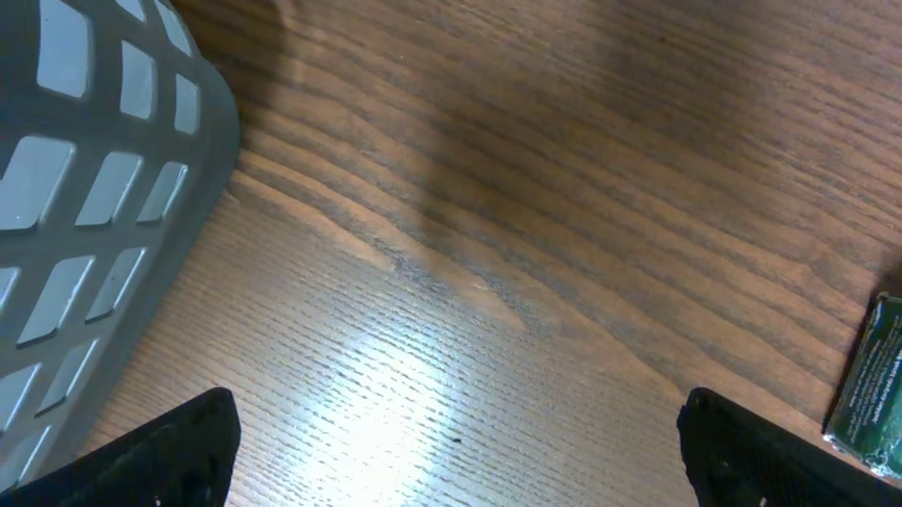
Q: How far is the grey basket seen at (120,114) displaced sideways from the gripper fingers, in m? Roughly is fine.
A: 0.09 m to the left.
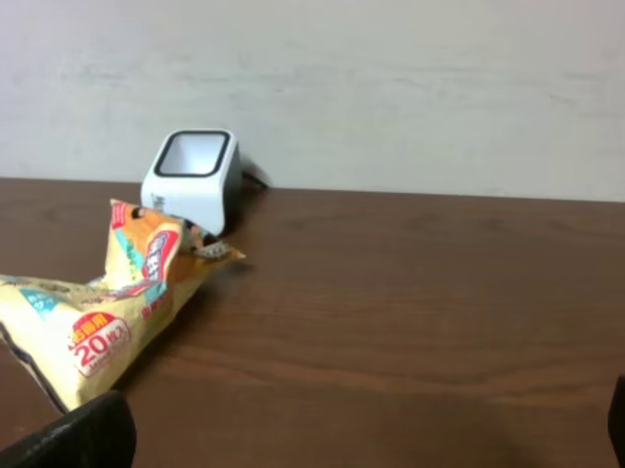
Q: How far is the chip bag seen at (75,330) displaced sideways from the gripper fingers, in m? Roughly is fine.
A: 0.18 m to the left.
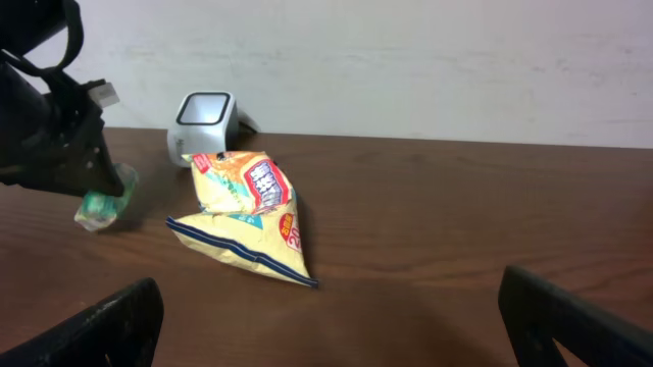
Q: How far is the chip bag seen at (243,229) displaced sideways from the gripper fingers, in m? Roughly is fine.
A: 0.07 m to the left.
